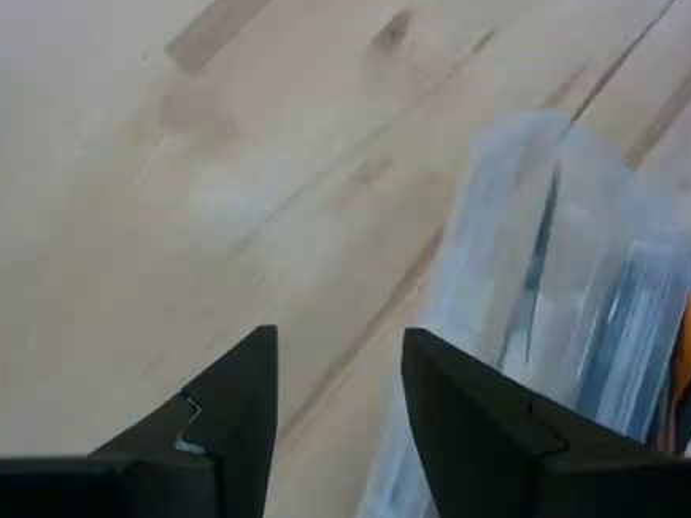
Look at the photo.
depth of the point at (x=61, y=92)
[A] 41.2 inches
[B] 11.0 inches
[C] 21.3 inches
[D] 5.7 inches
[D] 5.7 inches

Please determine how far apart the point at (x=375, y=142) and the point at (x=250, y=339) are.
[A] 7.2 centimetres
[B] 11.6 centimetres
[B] 11.6 centimetres

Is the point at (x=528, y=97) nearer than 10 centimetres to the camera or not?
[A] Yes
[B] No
[B] No

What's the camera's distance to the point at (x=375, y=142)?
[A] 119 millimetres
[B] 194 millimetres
[B] 194 millimetres

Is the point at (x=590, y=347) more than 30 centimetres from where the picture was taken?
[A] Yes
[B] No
[B] No

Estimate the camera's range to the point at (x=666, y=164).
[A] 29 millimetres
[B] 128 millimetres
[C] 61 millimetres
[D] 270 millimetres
[D] 270 millimetres

